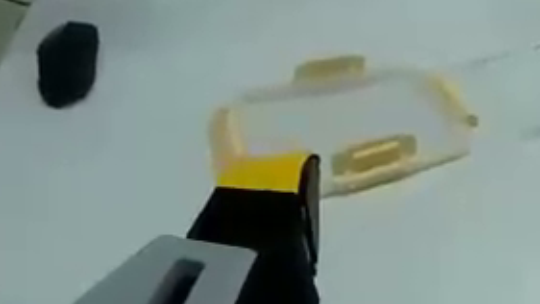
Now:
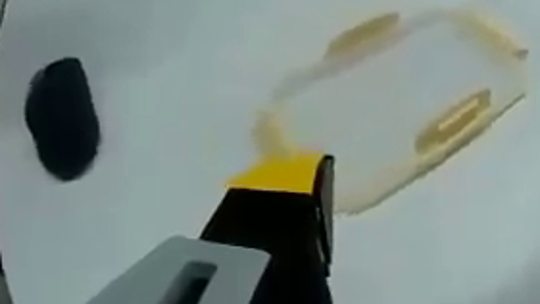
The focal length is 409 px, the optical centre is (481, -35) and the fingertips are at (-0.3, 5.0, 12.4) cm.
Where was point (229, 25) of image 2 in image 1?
[226, 39]
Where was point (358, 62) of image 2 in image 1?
[319, 93]
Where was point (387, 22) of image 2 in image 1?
[352, 63]
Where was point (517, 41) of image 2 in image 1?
[467, 107]
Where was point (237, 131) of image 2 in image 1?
[198, 117]
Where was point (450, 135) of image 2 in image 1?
[368, 167]
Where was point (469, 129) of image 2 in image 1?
[391, 170]
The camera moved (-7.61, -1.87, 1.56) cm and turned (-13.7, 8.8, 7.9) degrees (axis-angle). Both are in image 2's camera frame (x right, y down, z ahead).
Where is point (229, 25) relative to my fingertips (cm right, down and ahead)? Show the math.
Same point in image 1: (226, 39)
Lens distortion: too large to triangulate
Depth: about 28.2 cm
Right of the camera: about -20.3 cm
Down from the camera: about 4.8 cm
Offset = (right, down, depth) - fingertips = (-20.3, 4.8, 28.2) - (-0.3, 5.0, 12.4) = (-20.0, -0.2, 15.8) cm
Is that point where the fingertips would close? no
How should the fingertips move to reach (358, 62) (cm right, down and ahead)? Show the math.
Same point in image 1: (319, 93)
Lens distortion: too large to triangulate
Depth: about 28.4 cm
Right of the camera: about -9.0 cm
Down from the camera: about 7.1 cm
Offset = (right, down, depth) - fingertips = (-9.0, 7.1, 28.4) - (-0.3, 5.0, 12.4) = (-8.7, 2.1, 16.0) cm
Is that point where the fingertips would close? no
